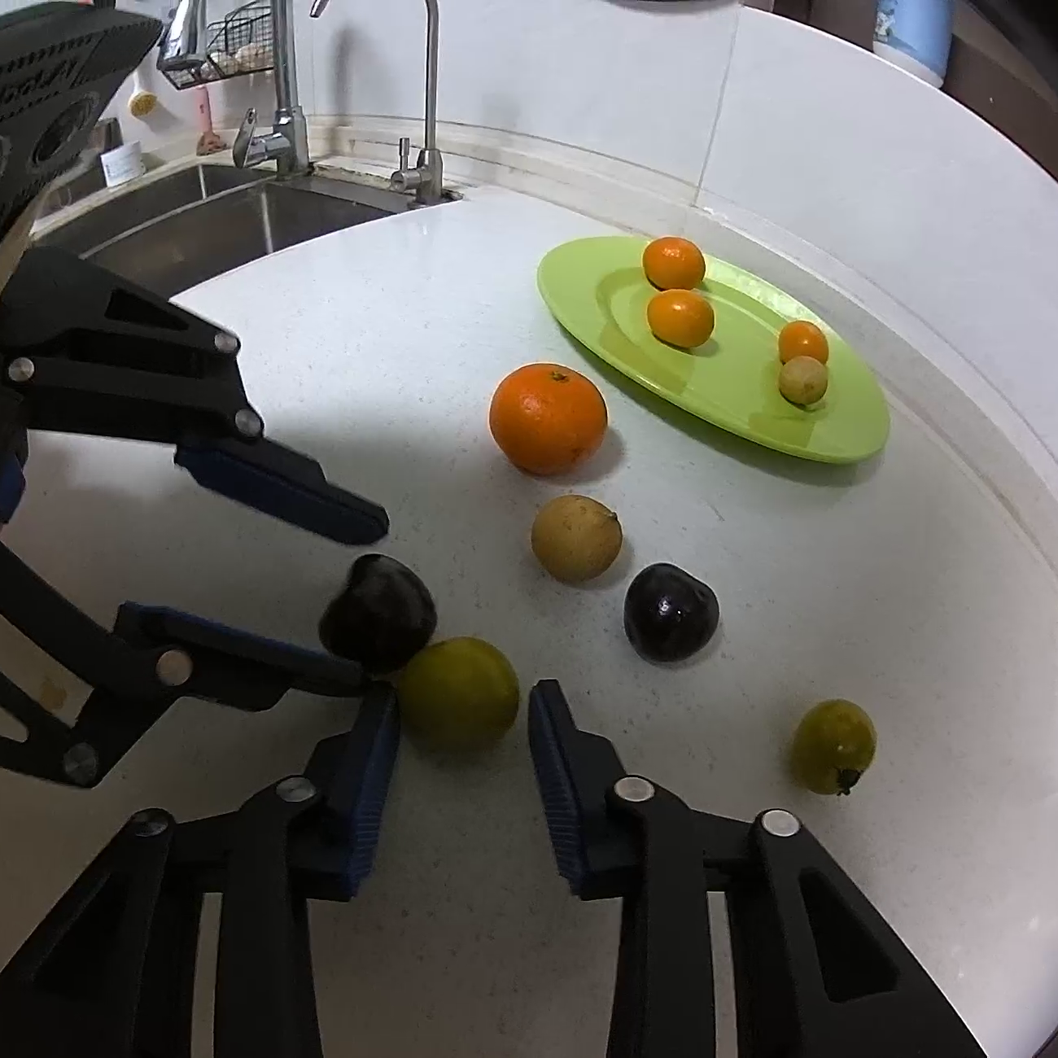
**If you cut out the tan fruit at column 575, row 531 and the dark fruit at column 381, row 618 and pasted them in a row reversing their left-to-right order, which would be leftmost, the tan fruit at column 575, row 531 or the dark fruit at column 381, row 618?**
The tan fruit

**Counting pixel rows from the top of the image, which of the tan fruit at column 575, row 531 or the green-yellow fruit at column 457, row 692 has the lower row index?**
The tan fruit

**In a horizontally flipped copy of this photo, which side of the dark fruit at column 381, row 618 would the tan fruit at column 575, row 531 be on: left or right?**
Left

